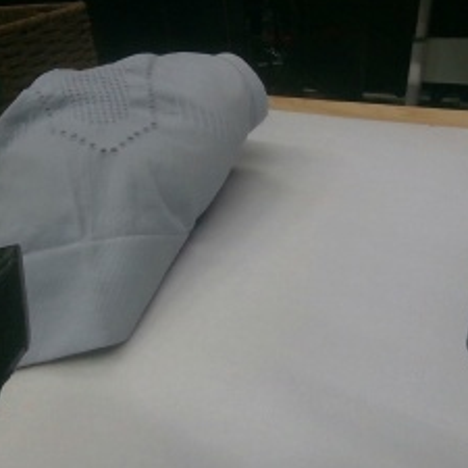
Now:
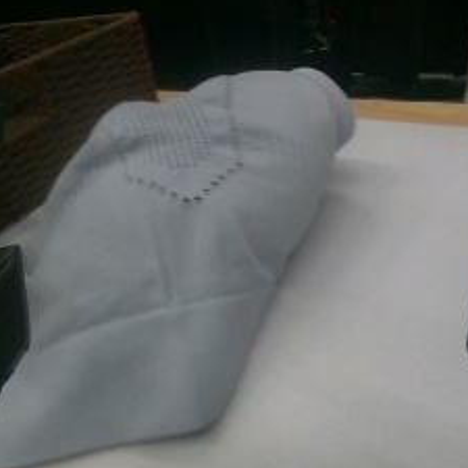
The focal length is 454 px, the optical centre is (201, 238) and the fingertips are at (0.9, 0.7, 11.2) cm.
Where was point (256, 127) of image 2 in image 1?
[172, 95]
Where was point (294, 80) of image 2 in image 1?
[213, 61]
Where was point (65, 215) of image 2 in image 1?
out of view
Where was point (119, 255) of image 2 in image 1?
[40, 194]
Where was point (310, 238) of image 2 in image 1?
[226, 204]
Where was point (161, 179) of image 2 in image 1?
[82, 132]
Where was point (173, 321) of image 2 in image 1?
[86, 254]
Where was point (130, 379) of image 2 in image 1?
[43, 304]
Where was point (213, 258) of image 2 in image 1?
[125, 201]
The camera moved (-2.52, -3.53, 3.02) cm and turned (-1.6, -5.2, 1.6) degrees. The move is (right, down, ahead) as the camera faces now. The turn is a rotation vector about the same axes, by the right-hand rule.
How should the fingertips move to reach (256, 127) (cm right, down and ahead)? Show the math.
In image 1: (172, 95)
Lens distortion: small
With the camera's turn undone = (172, 95) rotated by (1.6, 5.2, -1.6) degrees = (209, 82)
Disparity in x = 209 - 256 = -47 px
Pixels from centre = 209 - 201 = 8 px
Depth = (focal length * move right - pixels from centre * move ahead) / disparity = (454 * (-2.52) - 8 * 3.02) / (-47) = (-1144.08 - 24.16) / (-47) = -1168.24 / (-47) = 24.9 cm
Right of the camera = (x - centre x) * depth / focal length = (256 - 201) * 24.9 / 454 = 3.0 cm
Down from the camera = (y - centre y) * depth / focal length = (127 - 238) * 24.9 / 454 = -6.1 cm
From the fingertips = (right, down, depth) - fingertips = (3.0, -6.1, 24.9) - (0.9, 0.7, 11.2) = (2.1, -6.8, 13.7) cm
If I closed now, would that point be between the fingertips? no
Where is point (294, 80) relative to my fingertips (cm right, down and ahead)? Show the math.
In image 1: (213, 61)
Lens distortion: small
With the camera's turn undone = (213, 61) rotated by (1.6, 5.2, -1.6) degrees = (250, 44)
Disparity in x = 250 - 294 = -44 px
Pixels from centre = 250 - 201 = 49 px
Depth = (focal length * move right - pixels from centre * move ahead) / disparity = (454 * (-2.52) - 49 * 3.02) / (-44) = (-1144.08 - 147.98) / (-44) = -1292.06 / (-44) = 29.4 cm
Right of the camera = (x - centre x) * depth / focal length = (294 - 201) * 29.4 / 454 = 6.0 cm
Down from the camera = (y - centre y) * depth / focal length = (80 - 238) * 29.4 / 454 = -10.2 cm
From the fingertips = (right, down, depth) - fingertips = (6.0, -10.2, 29.4) - (0.9, 0.7, 11.2) = (5.1, -10.9, 18.2) cm
If I closed now, would that point be between the fingertips? no
